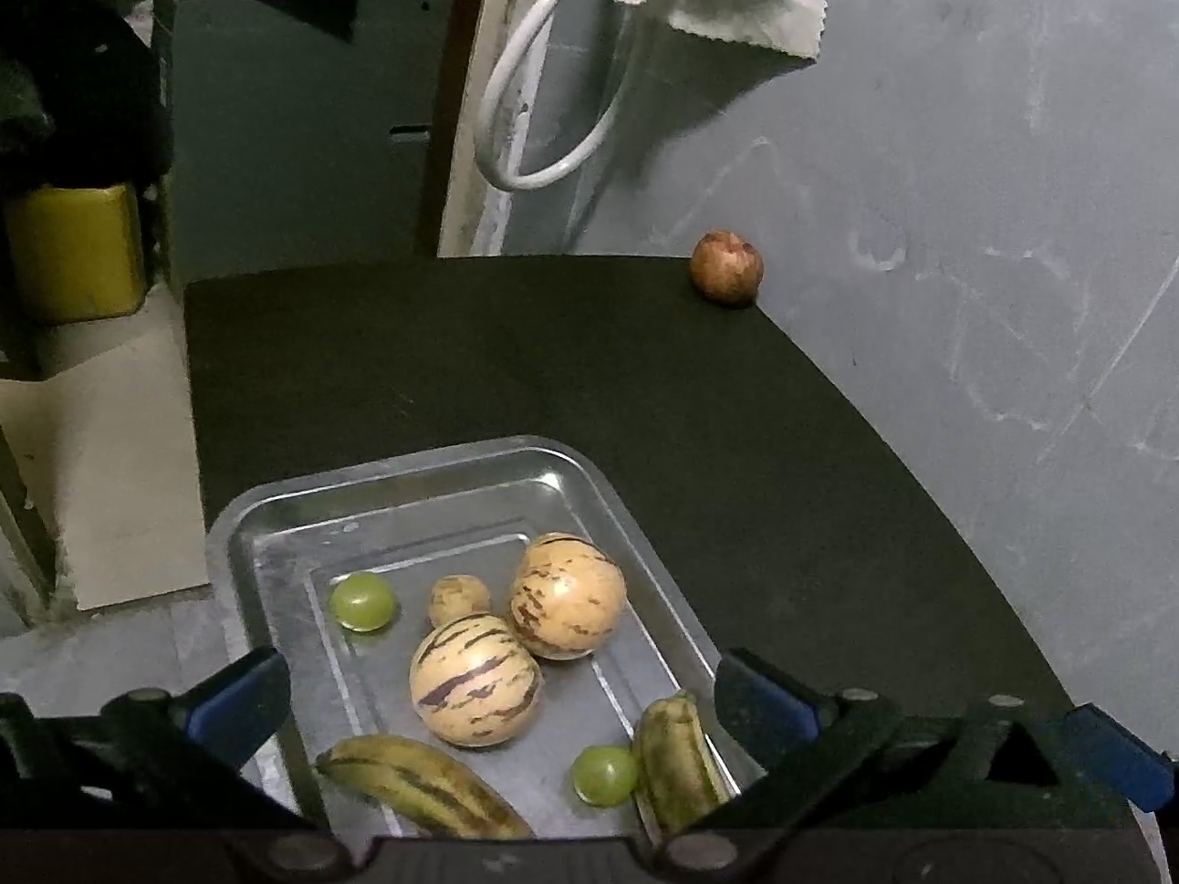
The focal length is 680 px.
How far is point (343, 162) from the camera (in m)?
1.01
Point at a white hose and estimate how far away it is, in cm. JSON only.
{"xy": [493, 109], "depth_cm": 54.3}
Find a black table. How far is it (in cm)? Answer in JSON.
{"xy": [496, 370], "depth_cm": 42.6}
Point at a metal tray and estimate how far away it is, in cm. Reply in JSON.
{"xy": [277, 516], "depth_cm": 31.1}
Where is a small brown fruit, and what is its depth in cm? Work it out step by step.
Location: (458, 600)
Edge pixels: (428, 606), (487, 587)
Span in pixels = sqrt((487 - 428)^2 + (606 - 587)^2) = 62 px
Actual span: about 2.6 cm
Depth = focal length * actual span / span in pixels = 680 * 2.6 / 62 = 28.5 cm
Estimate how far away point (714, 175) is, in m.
0.58
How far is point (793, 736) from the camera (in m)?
0.11
